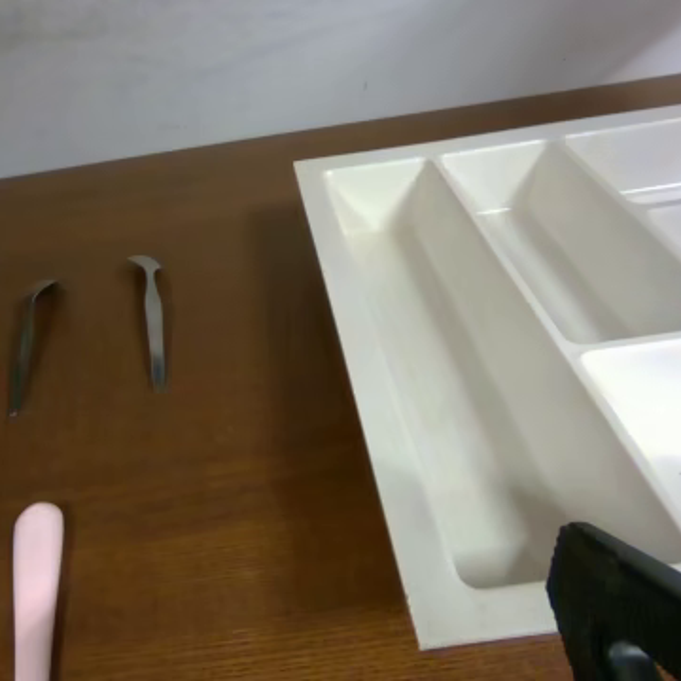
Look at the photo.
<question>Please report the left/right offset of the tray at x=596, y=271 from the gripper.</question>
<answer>The lateral offset of the tray from the gripper fingertips is 19.3 cm right.</answer>
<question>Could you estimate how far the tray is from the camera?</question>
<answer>The distance between the lens and the tray is 35.7 cm.</answer>
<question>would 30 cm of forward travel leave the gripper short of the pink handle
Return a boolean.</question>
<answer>false</answer>
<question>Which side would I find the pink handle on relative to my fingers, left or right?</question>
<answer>For alignment with the pink handle, the direction of travel is left.</answer>
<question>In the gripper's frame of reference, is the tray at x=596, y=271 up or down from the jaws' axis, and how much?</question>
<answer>The gripper's vertical error to the tray at x=596, y=271, expressed in its own frame, is 4.8 cm down.</answer>
